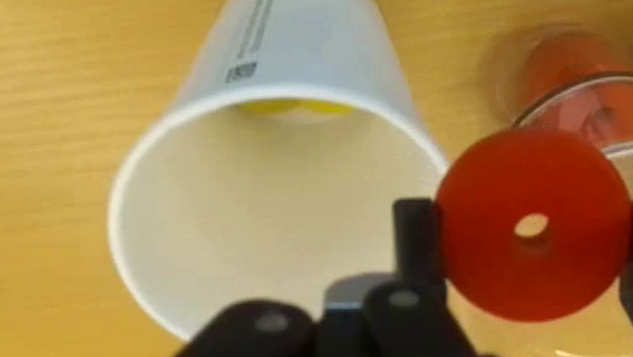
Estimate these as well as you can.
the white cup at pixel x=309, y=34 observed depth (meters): 0.234
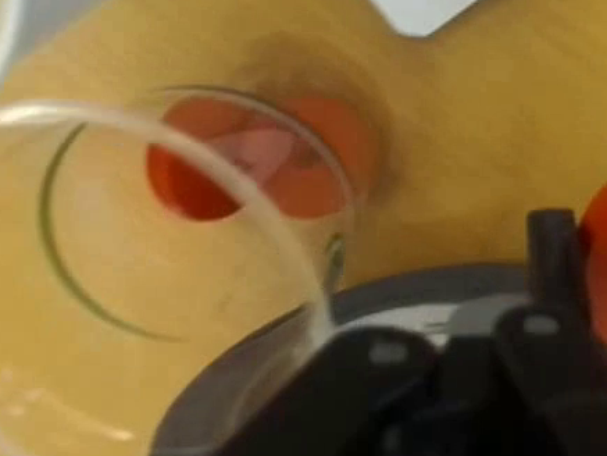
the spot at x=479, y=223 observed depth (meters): 0.302
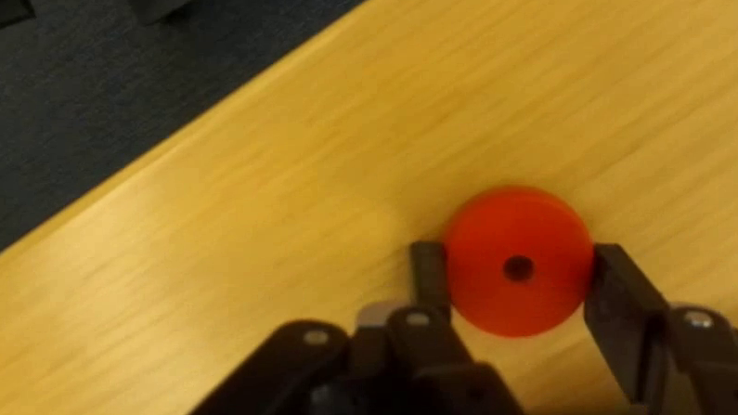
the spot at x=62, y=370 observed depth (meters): 0.182
